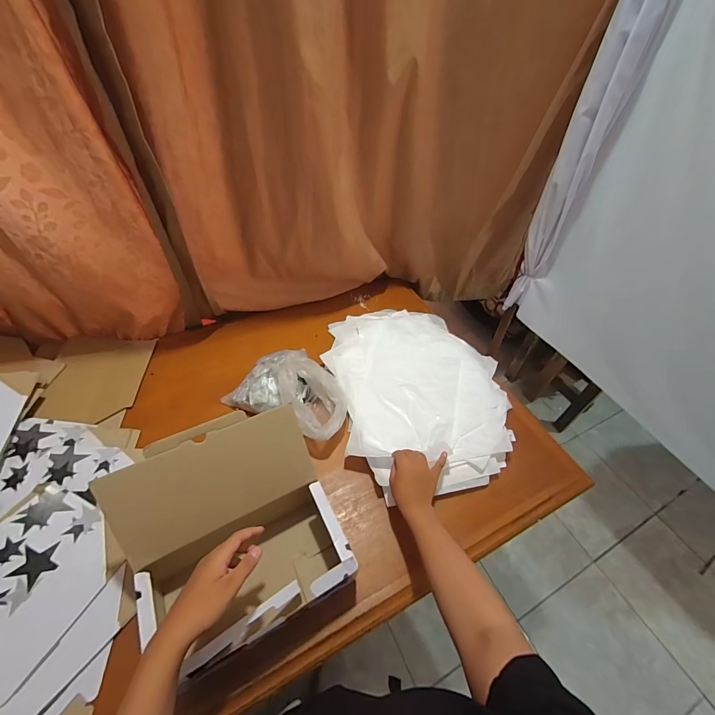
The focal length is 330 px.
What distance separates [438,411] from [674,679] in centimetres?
131.6

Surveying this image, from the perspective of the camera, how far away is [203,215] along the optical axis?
71.4cm

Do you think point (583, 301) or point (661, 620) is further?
point (661, 620)

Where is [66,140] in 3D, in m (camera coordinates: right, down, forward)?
(-0.461, -0.343, 0.529)

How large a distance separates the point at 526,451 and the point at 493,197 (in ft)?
2.27

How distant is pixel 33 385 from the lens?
679mm

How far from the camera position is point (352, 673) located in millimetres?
1009

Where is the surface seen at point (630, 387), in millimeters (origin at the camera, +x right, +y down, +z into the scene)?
(770, 84, 941)

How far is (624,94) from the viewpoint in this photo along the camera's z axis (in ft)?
2.30

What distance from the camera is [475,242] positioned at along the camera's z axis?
3.480 ft

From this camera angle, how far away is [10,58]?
17.67 inches

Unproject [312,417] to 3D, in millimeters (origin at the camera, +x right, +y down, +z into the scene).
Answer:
(-89, 118, 655)

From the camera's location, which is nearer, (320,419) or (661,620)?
(320,419)

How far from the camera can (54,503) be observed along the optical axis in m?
0.56

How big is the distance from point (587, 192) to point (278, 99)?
2.546ft

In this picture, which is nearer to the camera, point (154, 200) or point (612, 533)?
point (154, 200)

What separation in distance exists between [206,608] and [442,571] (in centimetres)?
28.9

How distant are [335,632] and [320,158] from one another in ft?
2.75

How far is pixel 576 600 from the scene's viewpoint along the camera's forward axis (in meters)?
1.22

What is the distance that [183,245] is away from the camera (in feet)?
2.25

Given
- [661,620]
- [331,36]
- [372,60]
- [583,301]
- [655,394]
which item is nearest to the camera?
[331,36]

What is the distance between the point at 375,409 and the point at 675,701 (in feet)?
4.68

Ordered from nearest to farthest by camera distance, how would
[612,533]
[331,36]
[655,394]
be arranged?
[331,36] < [655,394] < [612,533]
